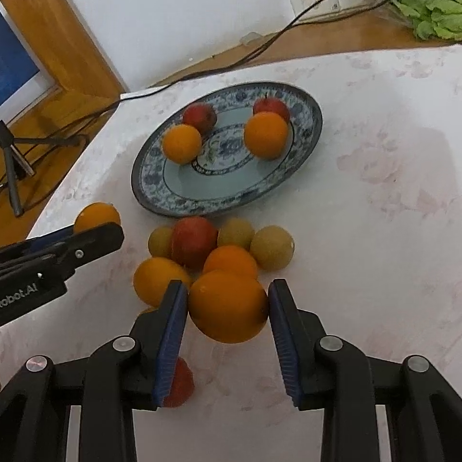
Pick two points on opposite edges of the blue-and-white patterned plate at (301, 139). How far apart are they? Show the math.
Real span ≈ 17.2 cm
Edges: (132, 192), (319, 107)
Span in pixels = sqrt((319 - 132)^2 + (192 - 107)^2) = 205 px
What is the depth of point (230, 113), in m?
0.293
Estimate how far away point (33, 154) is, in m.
0.485
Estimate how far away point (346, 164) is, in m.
0.204
